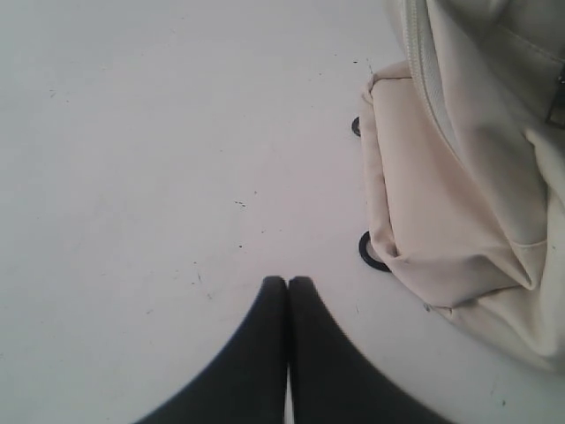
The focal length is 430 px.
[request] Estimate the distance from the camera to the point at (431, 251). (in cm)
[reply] 28.8 centimetres.
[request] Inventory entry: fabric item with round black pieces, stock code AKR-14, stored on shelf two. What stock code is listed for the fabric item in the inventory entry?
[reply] The stock code listed is AKR-14.
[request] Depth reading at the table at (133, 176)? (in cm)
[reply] 35.7 centimetres.
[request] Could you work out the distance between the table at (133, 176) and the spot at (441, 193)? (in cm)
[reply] 23.7 centimetres.
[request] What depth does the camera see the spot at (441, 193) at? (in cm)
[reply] 28.5 centimetres.
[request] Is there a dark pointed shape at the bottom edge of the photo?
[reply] Yes, a dark pointed shape rises from the bottom edge near the middle.
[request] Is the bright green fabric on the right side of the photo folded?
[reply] The fabric on the right is folded, but it is a pale pinkish beige rather than bright green.
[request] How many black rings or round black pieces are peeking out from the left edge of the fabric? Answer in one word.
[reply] Two.
